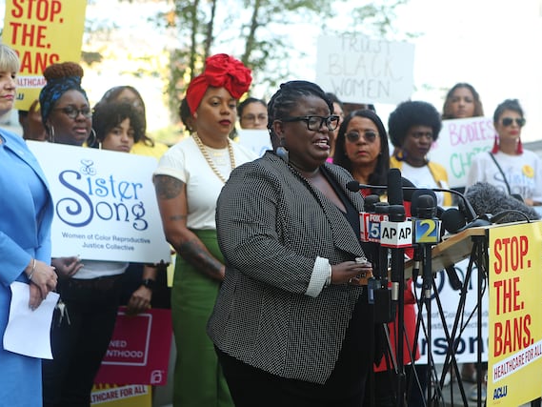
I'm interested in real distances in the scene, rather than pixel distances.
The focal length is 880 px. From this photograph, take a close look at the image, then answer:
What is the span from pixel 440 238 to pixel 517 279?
0.40m

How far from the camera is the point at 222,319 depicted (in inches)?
135

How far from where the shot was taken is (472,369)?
23.2ft

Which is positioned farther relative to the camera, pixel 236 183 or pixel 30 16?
pixel 30 16

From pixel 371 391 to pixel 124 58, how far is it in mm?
9675

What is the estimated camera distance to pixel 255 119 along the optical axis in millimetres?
7309

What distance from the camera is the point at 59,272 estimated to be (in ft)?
15.4

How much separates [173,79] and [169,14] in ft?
3.00

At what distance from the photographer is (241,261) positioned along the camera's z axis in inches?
127

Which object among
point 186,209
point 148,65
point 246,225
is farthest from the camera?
point 148,65

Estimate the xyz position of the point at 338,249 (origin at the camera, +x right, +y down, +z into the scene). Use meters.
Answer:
(0.26, 0.18, 3.37)

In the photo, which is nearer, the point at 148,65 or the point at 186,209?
the point at 186,209

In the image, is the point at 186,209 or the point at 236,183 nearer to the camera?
the point at 236,183

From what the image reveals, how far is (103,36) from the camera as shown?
1243 centimetres

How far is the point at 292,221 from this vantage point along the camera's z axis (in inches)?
130

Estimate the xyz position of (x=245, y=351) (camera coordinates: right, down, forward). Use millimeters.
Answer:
(-96, 552, 3281)

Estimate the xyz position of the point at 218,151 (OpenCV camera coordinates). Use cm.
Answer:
(-29, -29, 491)

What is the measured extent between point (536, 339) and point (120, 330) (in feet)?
8.78

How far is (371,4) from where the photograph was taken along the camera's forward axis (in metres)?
12.8

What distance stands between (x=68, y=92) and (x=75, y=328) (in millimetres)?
1396

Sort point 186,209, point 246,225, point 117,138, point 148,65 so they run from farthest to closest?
1. point 148,65
2. point 117,138
3. point 186,209
4. point 246,225

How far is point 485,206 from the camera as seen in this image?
3.94 m

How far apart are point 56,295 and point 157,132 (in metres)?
14.5
